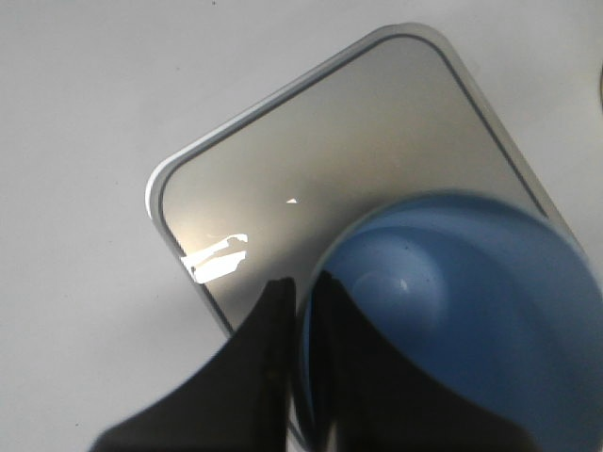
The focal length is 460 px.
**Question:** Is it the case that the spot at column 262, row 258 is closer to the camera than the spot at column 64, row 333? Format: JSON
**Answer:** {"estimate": true}

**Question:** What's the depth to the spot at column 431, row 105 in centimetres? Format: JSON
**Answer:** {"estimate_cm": 18.7}

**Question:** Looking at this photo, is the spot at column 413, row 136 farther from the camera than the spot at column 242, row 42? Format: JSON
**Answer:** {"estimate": false}

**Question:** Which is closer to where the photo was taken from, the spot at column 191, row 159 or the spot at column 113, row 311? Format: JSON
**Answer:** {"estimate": "spot at column 191, row 159"}

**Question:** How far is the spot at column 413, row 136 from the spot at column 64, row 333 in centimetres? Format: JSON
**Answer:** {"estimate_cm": 17.5}

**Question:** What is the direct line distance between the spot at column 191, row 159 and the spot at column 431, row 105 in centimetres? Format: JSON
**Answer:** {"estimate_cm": 9.8}

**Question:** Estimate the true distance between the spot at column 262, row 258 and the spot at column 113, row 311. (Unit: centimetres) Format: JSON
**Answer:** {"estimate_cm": 8.1}

